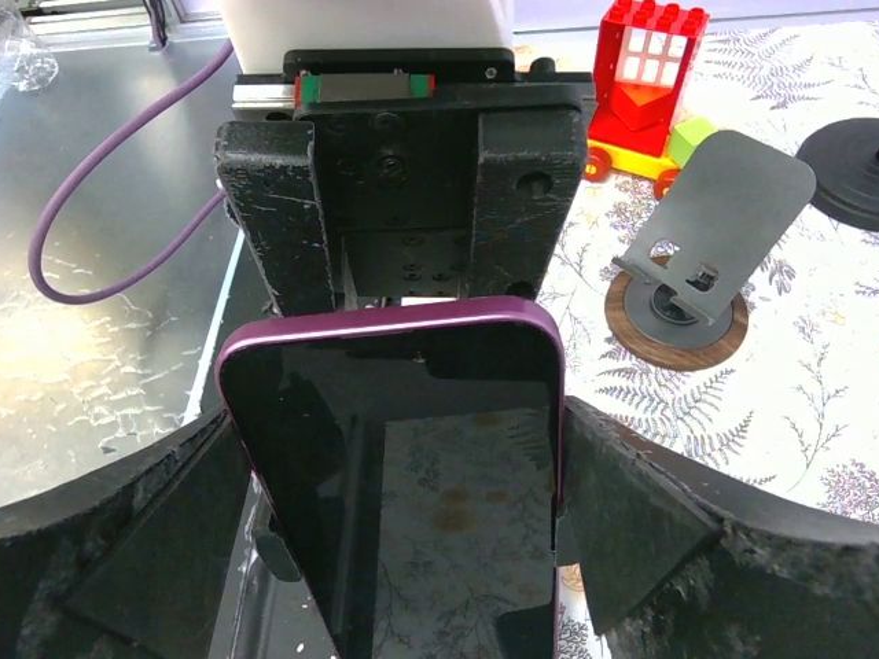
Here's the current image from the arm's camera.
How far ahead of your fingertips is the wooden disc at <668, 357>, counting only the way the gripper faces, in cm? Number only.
15.9
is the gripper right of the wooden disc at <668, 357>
no
